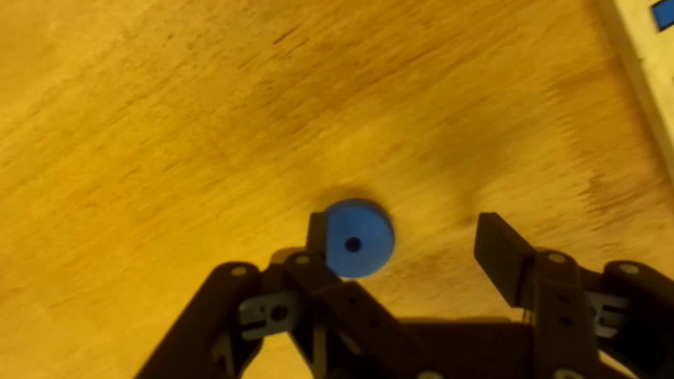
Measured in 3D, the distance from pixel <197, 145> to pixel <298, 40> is 6.5 centimeters.
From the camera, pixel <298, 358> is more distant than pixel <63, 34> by 4.6 centimeters.
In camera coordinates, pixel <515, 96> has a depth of 15.4 centimeters.
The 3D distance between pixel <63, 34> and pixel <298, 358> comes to 18.9 centimeters.
